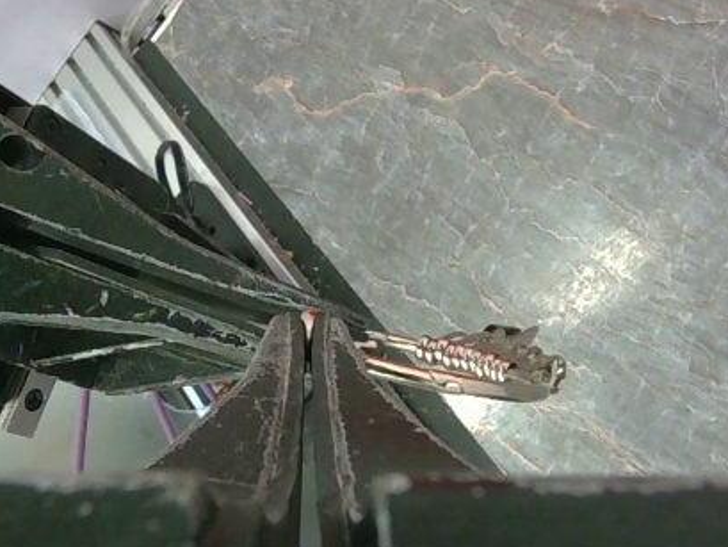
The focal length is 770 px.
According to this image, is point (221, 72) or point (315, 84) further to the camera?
point (221, 72)

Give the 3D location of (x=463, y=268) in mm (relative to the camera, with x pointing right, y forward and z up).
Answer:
(63, 497, 4)

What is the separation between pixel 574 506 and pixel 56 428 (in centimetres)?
68.2

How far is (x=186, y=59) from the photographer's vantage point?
24.98 inches

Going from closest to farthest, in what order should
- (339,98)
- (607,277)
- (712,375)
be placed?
(712,375)
(607,277)
(339,98)

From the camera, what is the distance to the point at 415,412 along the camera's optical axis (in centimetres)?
50.5

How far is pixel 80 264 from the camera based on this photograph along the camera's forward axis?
15.6 cm

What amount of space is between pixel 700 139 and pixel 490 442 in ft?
0.70

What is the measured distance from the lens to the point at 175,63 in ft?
2.10

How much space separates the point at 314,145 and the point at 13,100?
38.3cm

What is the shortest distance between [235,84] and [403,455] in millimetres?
559

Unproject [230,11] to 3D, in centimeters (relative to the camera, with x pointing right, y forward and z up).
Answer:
(-11.0, 61.8, 21.6)

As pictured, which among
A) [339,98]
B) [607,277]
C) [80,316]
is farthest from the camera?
[339,98]

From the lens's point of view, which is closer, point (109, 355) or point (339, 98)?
point (109, 355)

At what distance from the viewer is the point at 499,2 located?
1.663 ft

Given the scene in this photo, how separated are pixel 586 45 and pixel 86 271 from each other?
401mm

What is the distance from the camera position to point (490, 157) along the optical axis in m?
0.50

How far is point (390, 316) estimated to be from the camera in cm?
51.6

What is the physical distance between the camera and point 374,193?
1.750 ft

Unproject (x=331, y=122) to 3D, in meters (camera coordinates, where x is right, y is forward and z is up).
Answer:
(-0.024, 0.558, 0.111)

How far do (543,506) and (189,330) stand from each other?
0.437 feet

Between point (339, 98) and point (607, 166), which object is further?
point (339, 98)

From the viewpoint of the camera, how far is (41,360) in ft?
0.60
